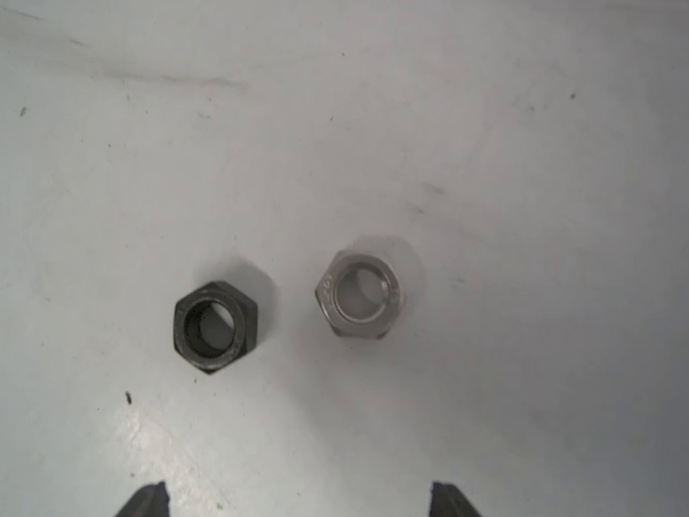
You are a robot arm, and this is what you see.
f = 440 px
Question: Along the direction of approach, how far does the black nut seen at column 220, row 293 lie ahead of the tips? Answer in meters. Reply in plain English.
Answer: The black nut seen at column 220, row 293 lies ahead of the gripper tips, along the gripper axis, by 0.051 meters.

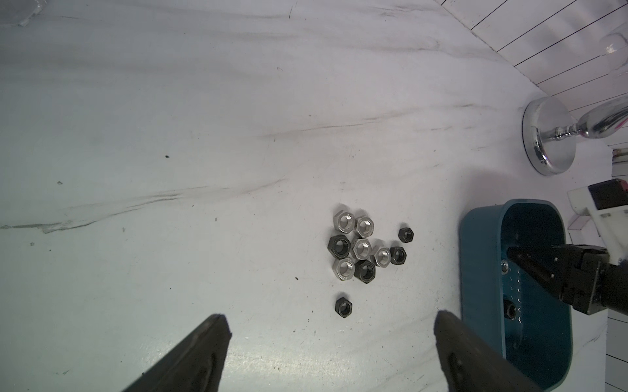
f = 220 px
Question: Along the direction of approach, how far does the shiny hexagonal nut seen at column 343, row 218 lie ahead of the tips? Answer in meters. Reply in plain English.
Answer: The shiny hexagonal nut seen at column 343, row 218 lies ahead of the gripper tips, along the gripper axis, by 0.165 meters.

